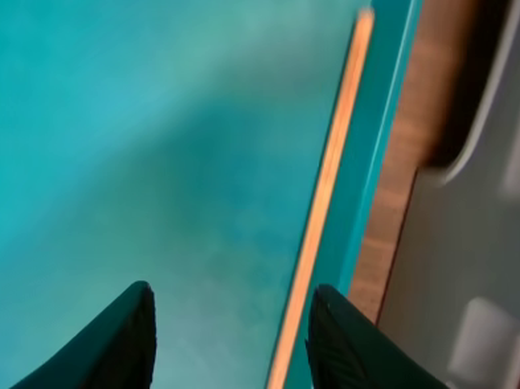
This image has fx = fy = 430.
Tell me the sideways distance I'd have to cover to line up with the teal tray @ 77,62.
66 millimeters left, more or less.

wrist camera vertical offset from the gripper's centerline to the teal tray @ 77,62
Approximately 29 millimeters up.

How much reach is still needed along the approach axis to get level with the teal tray @ 77,62?
Still 110 millimeters.

